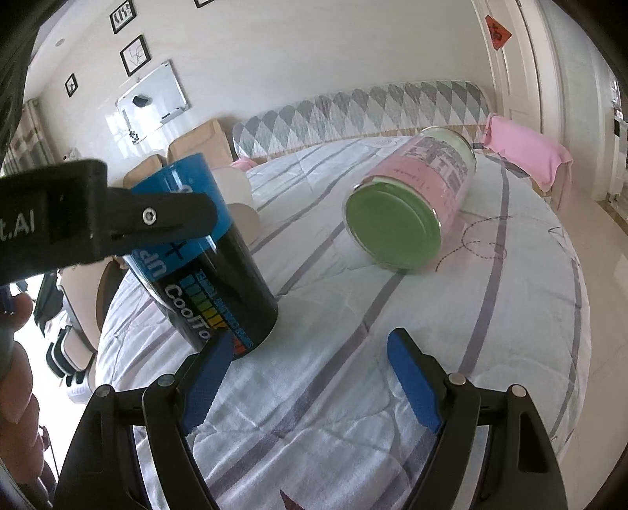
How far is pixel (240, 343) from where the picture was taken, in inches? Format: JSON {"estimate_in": 4.7}
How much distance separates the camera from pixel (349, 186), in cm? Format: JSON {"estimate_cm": 25.1}
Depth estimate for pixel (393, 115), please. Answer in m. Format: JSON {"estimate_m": 1.031}
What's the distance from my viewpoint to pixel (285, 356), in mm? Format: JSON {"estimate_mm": 124}
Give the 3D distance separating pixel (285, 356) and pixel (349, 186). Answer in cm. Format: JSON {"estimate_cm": 19.4}
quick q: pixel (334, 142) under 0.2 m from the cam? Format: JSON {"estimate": false}
